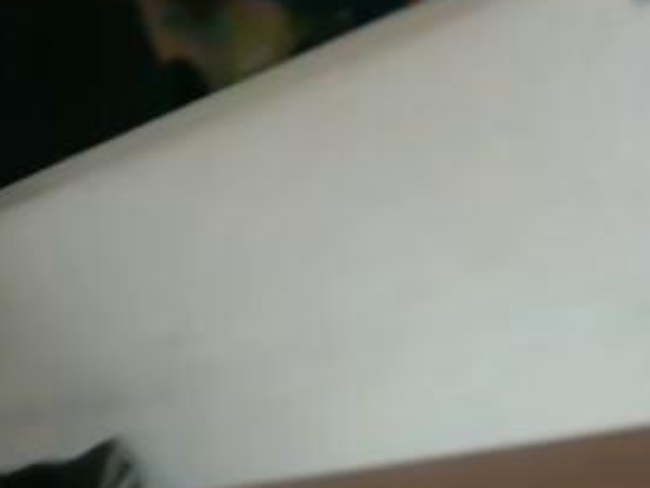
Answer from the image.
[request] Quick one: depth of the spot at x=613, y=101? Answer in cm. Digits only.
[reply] 57.3
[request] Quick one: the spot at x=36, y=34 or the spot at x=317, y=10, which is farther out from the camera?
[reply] spot at x=36, y=34
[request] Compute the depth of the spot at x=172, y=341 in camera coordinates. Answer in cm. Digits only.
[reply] 81.4
